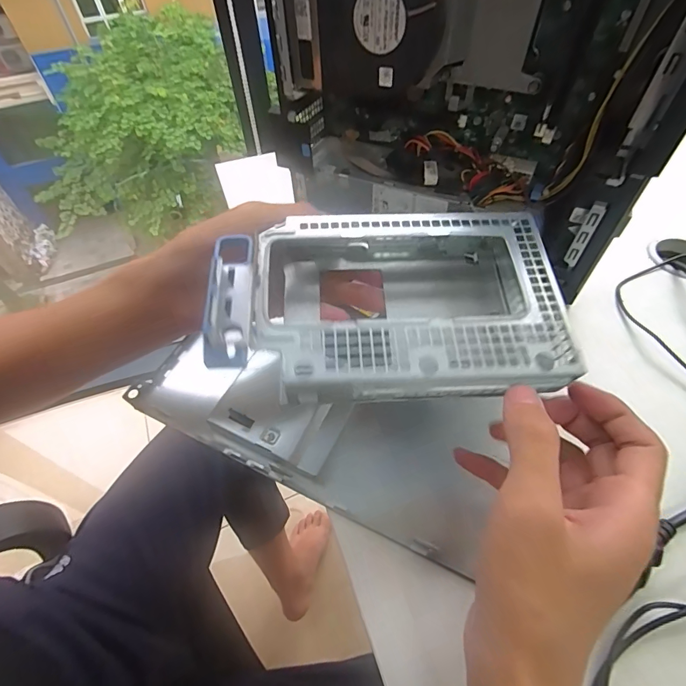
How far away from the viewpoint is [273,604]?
877mm

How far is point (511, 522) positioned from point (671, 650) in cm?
16.8

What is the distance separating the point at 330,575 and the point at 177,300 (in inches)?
34.71

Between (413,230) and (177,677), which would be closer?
(413,230)

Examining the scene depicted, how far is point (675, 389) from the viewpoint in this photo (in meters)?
0.32

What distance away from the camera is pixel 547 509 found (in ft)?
0.50

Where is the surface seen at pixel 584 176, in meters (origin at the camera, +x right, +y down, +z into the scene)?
(0.196, -0.135, 0.317)

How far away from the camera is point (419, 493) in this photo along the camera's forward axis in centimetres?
27.9

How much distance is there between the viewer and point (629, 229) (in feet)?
1.40

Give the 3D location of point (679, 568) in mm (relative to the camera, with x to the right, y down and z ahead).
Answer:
(209, 140, 242)

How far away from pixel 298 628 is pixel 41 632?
0.61m

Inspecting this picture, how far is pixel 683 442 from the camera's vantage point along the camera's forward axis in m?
0.29

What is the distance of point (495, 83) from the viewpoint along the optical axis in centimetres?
33.2

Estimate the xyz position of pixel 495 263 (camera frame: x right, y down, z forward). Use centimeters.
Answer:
(10.4, -5.5, 26.8)

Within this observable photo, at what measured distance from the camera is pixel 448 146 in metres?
0.38

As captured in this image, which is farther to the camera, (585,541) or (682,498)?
(682,498)

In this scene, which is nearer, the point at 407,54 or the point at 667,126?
the point at 667,126

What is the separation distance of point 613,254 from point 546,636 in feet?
1.27

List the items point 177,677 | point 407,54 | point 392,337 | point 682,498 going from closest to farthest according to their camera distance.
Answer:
1. point 392,337
2. point 682,498
3. point 407,54
4. point 177,677

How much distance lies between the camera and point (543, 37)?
30.6 centimetres

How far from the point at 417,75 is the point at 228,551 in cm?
99.6

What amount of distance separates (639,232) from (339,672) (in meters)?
0.58

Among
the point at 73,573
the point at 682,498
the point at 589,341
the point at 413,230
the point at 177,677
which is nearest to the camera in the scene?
the point at 413,230
